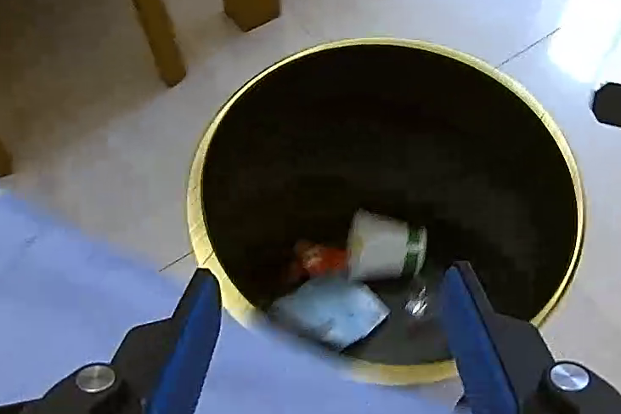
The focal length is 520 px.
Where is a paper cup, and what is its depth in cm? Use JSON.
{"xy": [384, 246], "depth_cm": 49.3}
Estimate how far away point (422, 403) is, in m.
0.204
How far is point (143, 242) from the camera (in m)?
0.752
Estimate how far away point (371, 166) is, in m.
0.464
